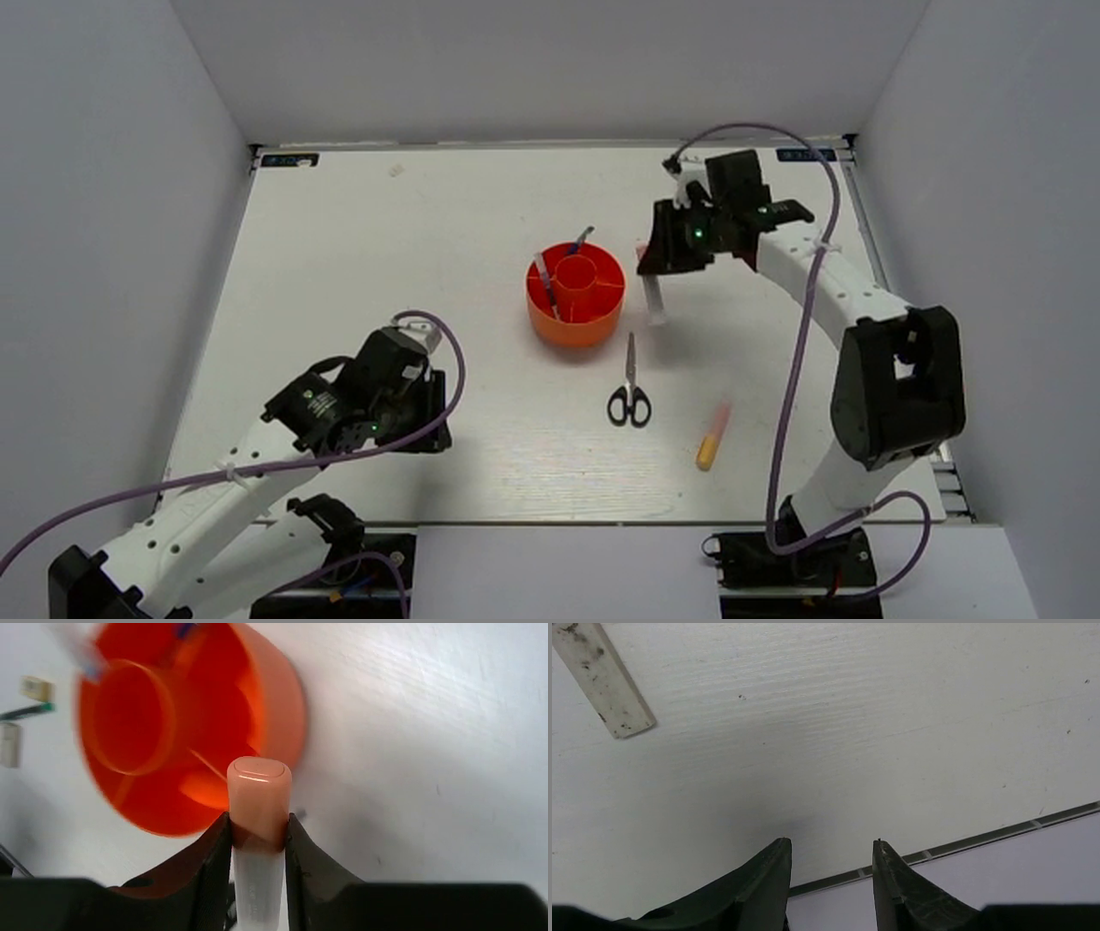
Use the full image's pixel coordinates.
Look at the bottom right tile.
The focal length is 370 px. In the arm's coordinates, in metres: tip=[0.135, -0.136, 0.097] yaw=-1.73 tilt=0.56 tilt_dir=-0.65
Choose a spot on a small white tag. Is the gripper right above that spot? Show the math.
Small white tag: pixel (603, 674)
Where the gripper would land: (796, 780)
Gap right in the image: about -0.090 m
Gap up in the image: about 0.064 m
Image right, in the arm's axes = (cos(yaw), sin(yaw)) = (cos(-1.73), sin(-1.73)) = (-0.159, -0.987)
Image up, in the arm's axes = (-sin(yaw), cos(yaw)) = (0.987, -0.159)
Move = gap right * image right + gap up * image up = -0.090 * (-0.159, -0.987) + 0.064 * (0.987, -0.159) = (0.077, 0.079) m
Goal = tip + move = (0.135, -0.136) + (0.077, 0.079) = (0.212, -0.057) m
Length of the move = sqrt(0.077^2 + 0.079^2) = 0.110 m
Lined up (within 0.02 m)? 0.110 >= 0.02, so no
